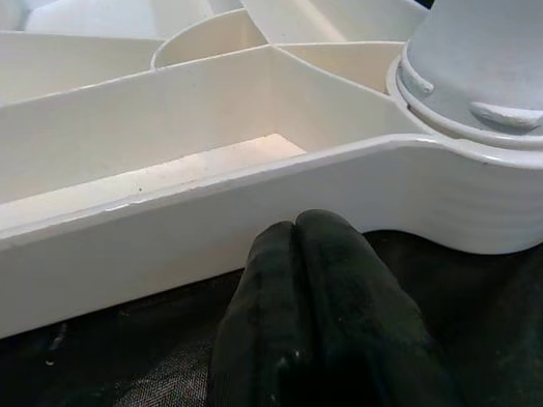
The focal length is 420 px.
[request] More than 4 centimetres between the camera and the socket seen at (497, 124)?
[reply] yes
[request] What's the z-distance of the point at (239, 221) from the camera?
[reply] ~9.3 centimetres
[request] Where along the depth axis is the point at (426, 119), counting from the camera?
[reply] ~10.0 centimetres
